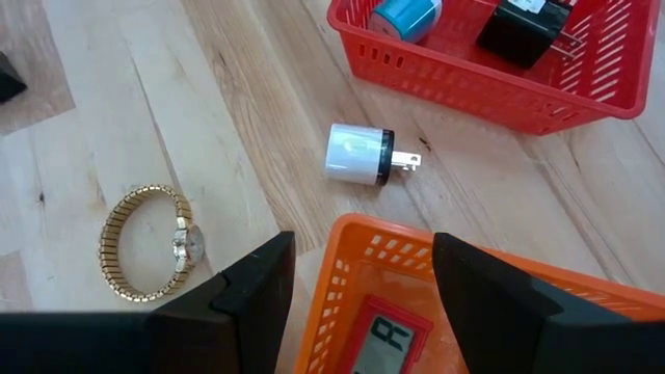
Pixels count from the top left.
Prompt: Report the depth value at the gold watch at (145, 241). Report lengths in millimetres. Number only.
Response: 193

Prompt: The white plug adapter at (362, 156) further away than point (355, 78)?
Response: no

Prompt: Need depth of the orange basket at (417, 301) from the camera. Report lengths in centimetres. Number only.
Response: 18.3

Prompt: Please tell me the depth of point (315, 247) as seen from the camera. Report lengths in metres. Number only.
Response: 0.192

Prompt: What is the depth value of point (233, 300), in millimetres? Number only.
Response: 63

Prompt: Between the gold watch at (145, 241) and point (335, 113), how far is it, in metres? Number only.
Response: 0.135

